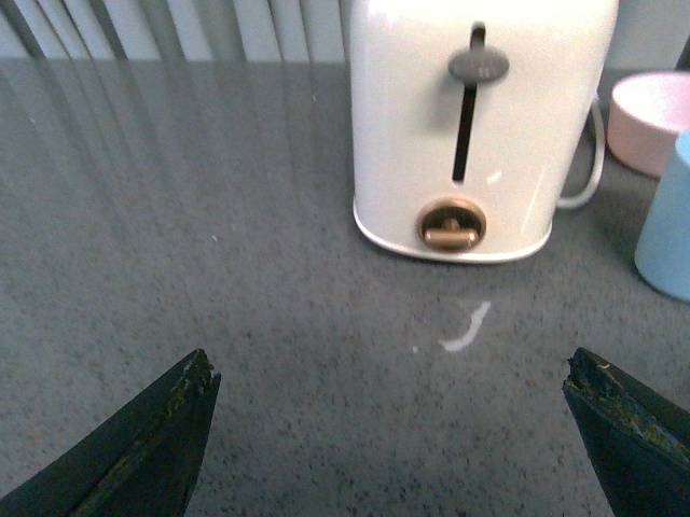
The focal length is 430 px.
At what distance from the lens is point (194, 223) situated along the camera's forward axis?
13.14 inches

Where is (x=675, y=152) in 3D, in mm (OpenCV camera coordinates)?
(170, -58, 219)

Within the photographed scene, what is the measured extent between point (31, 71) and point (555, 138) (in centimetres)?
70.1

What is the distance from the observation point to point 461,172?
0.226 m

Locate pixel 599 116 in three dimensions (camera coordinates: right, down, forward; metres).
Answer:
(0.225, -0.130, 0.376)

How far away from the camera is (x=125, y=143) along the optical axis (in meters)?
0.435

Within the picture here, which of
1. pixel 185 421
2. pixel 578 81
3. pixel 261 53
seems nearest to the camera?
pixel 185 421

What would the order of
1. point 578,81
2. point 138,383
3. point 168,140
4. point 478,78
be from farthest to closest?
point 168,140 > point 138,383 > point 578,81 > point 478,78

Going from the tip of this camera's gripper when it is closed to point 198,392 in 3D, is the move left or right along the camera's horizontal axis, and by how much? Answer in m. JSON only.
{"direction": "left", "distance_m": 0.039}

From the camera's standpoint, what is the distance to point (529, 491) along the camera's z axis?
18.5 centimetres

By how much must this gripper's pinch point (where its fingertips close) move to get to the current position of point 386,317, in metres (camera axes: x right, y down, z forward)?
(0.016, 0.010, 0.155)

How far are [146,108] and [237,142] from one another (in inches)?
6.20

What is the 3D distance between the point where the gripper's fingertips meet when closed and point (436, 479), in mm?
121

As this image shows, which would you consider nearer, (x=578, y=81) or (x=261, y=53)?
(x=578, y=81)

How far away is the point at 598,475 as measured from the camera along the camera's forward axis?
0.088 metres

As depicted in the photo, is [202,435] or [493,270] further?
[493,270]

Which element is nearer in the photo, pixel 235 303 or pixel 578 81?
pixel 578 81

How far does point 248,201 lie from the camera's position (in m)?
0.349

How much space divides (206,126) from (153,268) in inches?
8.37

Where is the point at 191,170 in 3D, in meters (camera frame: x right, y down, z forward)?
(-0.139, -0.085, 0.389)

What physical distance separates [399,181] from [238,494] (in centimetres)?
17.5

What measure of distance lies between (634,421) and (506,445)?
0.136 metres

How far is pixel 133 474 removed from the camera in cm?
6.8

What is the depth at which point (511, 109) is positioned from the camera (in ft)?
0.658

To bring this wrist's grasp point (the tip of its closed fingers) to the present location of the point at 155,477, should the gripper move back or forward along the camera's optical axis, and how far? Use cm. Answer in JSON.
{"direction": "back", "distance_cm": 2.8}

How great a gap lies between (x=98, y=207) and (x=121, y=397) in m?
0.195

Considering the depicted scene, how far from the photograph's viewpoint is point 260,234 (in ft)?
1.046
